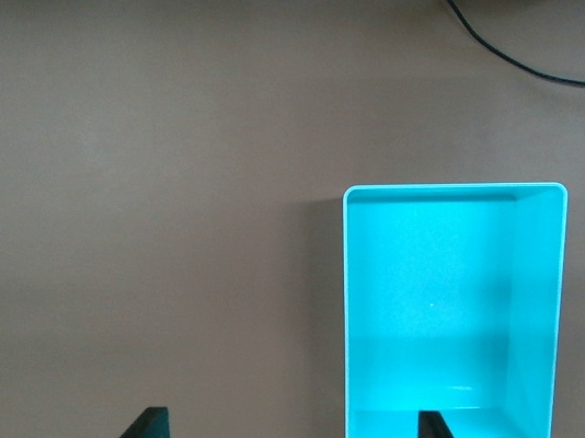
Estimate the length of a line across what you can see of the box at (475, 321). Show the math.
Physical span ≈ 25.7 cm
Opposite edges: (344, 323), (559, 321)
Apparent span = sqrt((559 - 344)^2 + (323 - 321)^2) = 215 px
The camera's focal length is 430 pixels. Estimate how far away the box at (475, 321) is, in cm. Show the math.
Distance = focal length * physical span / apparent span = 430 * 25.7 / 215 = 51.4 cm
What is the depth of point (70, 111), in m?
0.532
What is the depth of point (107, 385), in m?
0.587
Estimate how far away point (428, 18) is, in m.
0.517
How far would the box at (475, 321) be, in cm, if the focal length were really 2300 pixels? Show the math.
Distance = focal length * physical span / apparent span = 2300 * 25.7 / 215 = 274.9 cm
